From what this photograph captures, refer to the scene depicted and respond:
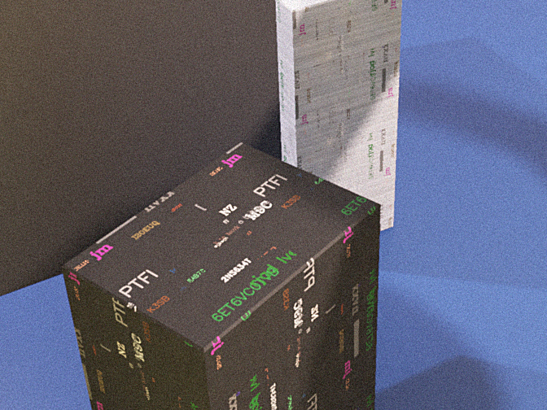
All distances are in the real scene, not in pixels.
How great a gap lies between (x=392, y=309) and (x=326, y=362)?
194 millimetres

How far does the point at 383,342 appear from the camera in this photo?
21.76 inches

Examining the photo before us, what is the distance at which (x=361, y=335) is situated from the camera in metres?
0.399

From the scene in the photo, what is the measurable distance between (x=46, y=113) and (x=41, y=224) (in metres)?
0.054

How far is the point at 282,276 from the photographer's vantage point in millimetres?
342

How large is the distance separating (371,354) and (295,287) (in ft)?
0.264

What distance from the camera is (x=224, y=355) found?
326 millimetres

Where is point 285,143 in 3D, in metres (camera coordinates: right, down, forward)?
(0.006, -0.033, 0.572)

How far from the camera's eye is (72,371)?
1.786 feet

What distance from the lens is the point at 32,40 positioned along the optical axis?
40.1cm

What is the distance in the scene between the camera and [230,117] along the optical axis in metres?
0.469

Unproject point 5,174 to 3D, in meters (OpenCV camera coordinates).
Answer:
(-0.110, -0.012, 0.426)

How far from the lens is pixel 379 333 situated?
1.831 ft

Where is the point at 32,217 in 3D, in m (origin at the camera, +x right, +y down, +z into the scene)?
(-0.103, 0.005, 0.444)

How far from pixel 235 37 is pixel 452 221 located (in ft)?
0.774

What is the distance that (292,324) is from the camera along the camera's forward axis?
354mm

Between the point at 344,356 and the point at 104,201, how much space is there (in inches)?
5.23
